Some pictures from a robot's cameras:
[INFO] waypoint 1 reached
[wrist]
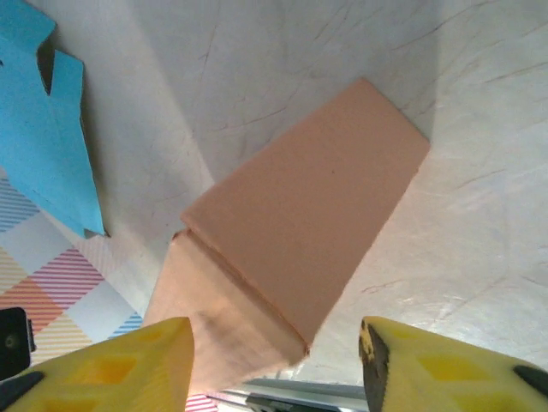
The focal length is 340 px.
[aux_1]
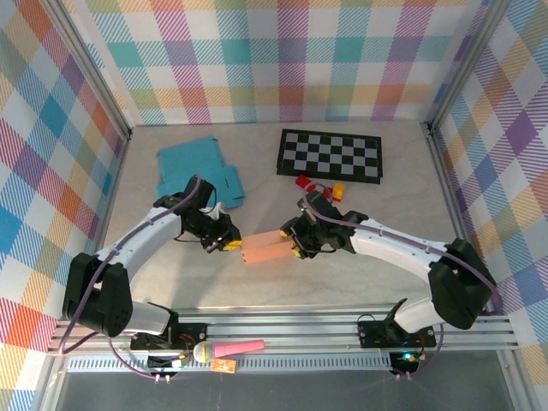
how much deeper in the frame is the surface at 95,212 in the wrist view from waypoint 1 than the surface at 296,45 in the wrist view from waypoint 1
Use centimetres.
22.8
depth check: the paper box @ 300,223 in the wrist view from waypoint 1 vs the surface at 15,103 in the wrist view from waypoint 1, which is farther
surface at 15,103 in the wrist view from waypoint 1
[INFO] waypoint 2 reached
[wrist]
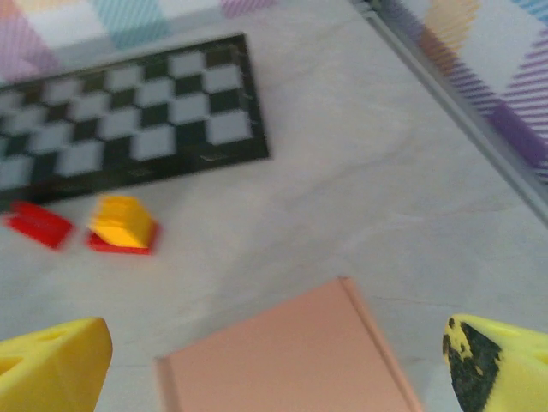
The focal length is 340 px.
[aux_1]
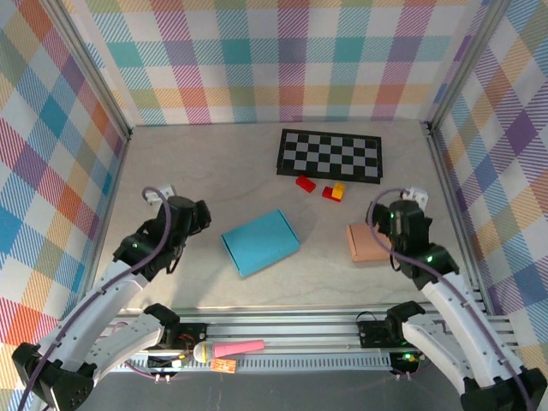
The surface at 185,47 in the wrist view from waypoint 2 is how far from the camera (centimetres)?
42.7
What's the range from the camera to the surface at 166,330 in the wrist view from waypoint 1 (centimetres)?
8.2
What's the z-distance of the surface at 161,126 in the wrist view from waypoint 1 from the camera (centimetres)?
23.3
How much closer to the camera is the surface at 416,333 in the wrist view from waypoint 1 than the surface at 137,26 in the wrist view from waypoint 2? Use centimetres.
42.4
